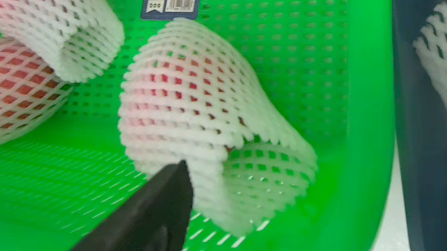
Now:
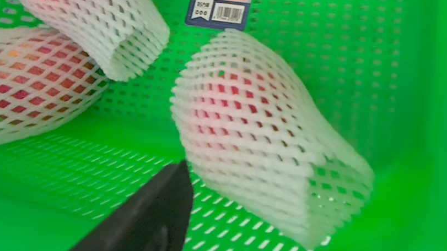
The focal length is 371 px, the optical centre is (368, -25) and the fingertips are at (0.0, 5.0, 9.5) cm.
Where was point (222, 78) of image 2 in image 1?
[155, 67]
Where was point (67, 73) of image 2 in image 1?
[24, 79]
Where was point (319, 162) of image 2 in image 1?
[236, 143]
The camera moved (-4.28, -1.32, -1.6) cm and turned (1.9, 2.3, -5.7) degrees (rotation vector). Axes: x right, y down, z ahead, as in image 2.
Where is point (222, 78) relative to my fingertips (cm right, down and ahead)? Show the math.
Match in image 1: (155, 67)
Lens distortion: small
With the camera's turn undone = (155, 67) rotated by (-1.9, -2.3, 5.7) degrees = (124, 59)
Shift in x = 124 − 222 = -98 px
Pixels from centre = 124 − 368 = -244 px
Depth = (focal length × move right − pixels from centre × move ahead) / shift = (371 × (-4.28) − (-244) × (-1.6)) / (-98) = (-1587.88 − 390.4) / (-98) = -1978.28 / (-98) = 20.2 cm
Right of the camera ≈ -7.9 cm
Down from the camera ≈ 5.2 cm
From the fingertips = (right, down, depth) − fingertips = (-7.9, 5.2, 20.2) − (0.0, 5.0, 9.5) = (-7.9, 0.2, 10.7) cm
Between the fingers? no
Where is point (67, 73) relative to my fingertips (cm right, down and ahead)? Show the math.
Match in image 1: (24, 79)
Lens distortion: small
With the camera's turn undone = (24, 79) rotated by (-1.9, -2.3, 5.7) degrees = (-18, 60)
Shift in x = -18 − 67 = -85 px
Pixels from centre = -18 − 368 = -386 px
Depth = (focal length × move right − pixels from centre × move ahead) / shift = (371 × (-4.28) − (-386) × (-1.6)) / (-85) = (-1587.88 − 617.6) / (-85) = -2205.48 / (-85) = 25.9 cm
Right of the camera ≈ -21.1 cm
Down from the camera ≈ 6.5 cm
From the fingertips = (right, down, depth) − fingertips = (-21.1, 6.5, 25.9) − (0.0, 5.0, 9.5) = (-21.1, 1.5, 16.4) cm
Between the fingers? no
